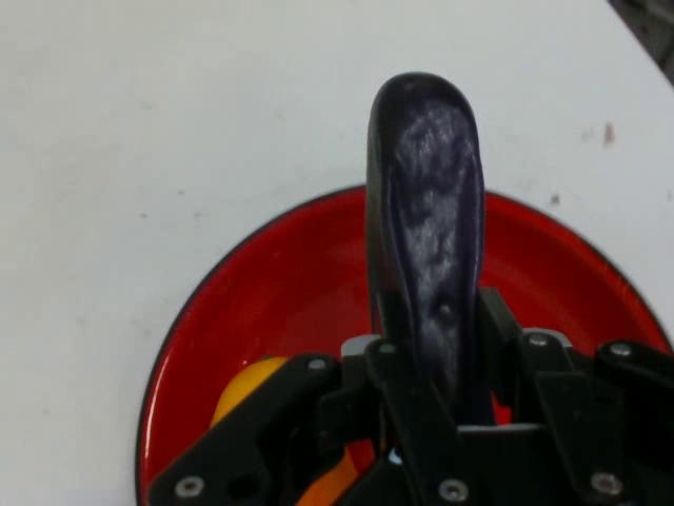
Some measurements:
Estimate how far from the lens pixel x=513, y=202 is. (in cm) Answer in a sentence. In camera coordinates, pixel x=513, y=202 has a depth of 29.6 centimeters.
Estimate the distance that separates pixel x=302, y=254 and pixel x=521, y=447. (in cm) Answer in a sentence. Measured in 3D, the distance from pixel x=302, y=254 to pixel x=521, y=447 is 20.5 centimeters.
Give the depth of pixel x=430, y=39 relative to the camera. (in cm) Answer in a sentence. The camera sees pixel x=430, y=39 at a depth of 36.8 centimeters.
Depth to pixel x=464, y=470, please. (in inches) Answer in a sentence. The estimated depth of pixel x=464, y=470 from the camera is 3.8 inches.
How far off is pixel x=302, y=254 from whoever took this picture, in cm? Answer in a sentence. Relative to the camera, pixel x=302, y=254 sits at a depth of 31.0 centimeters.
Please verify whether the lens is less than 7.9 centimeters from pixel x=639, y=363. no
